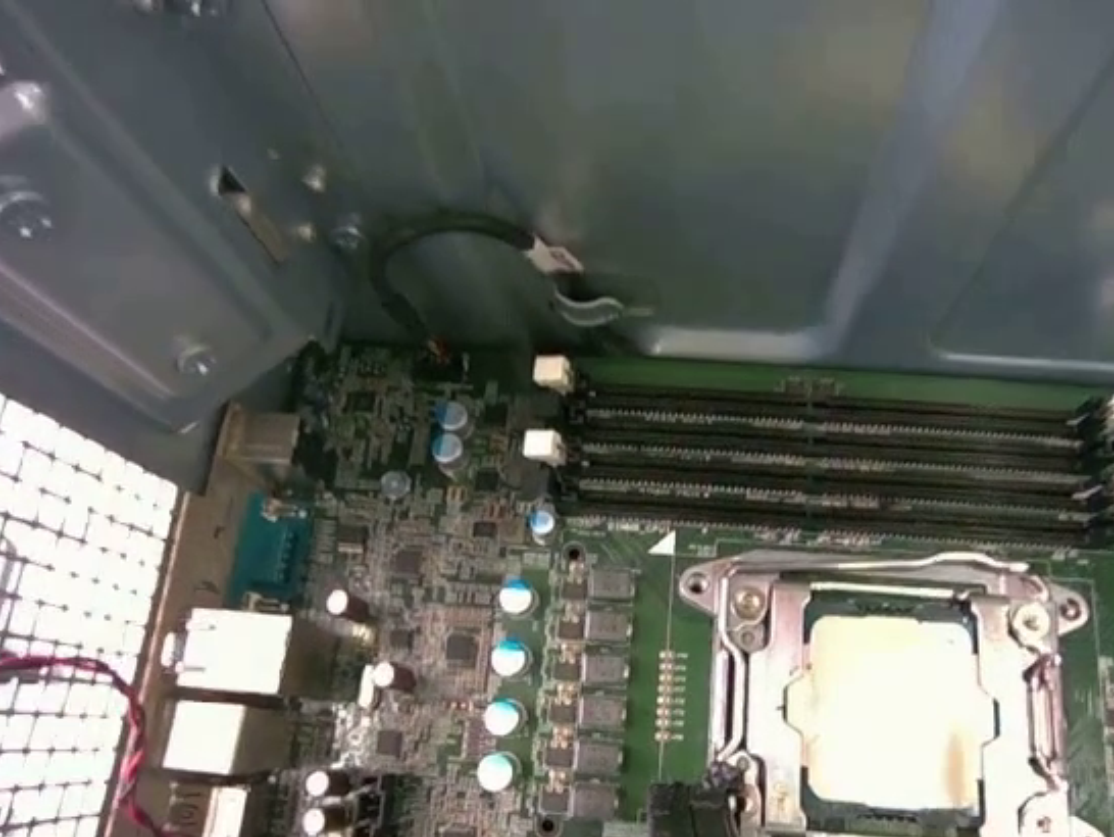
(1) How wide is the cpu near (888, 705), for grasping purposes?
Solution: Approx. 49 millimeters.
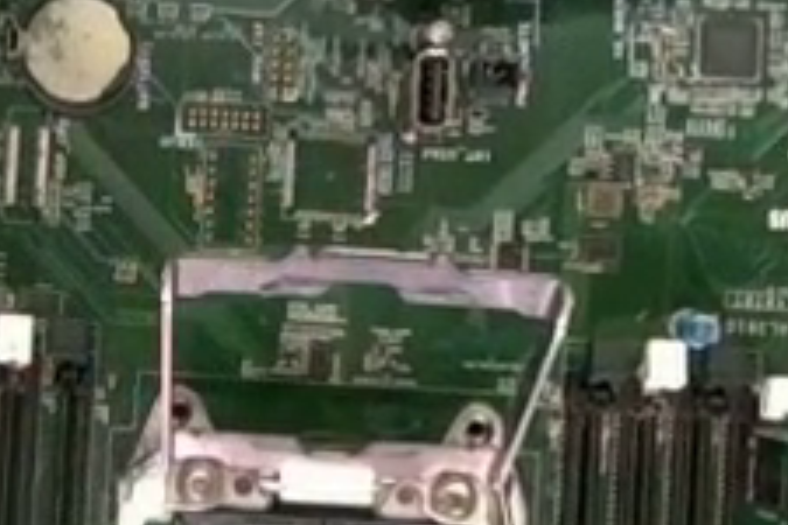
(2) How wide is the coin battery near (78, 43), for grasping purposes?
Solution: Approx. 20 millimeters.
